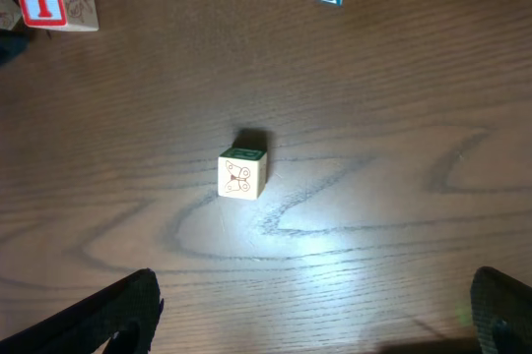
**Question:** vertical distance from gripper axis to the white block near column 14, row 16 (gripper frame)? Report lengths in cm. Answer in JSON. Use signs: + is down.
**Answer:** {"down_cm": -8.1}

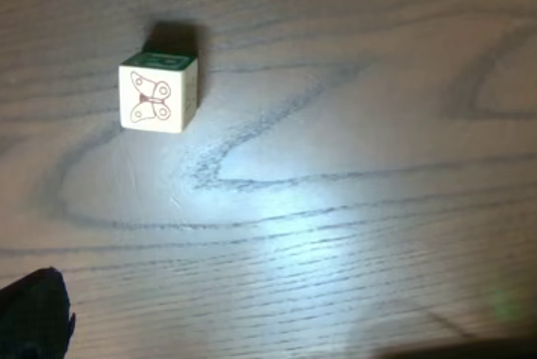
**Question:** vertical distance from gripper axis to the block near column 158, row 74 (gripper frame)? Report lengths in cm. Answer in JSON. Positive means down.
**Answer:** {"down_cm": -0.1}

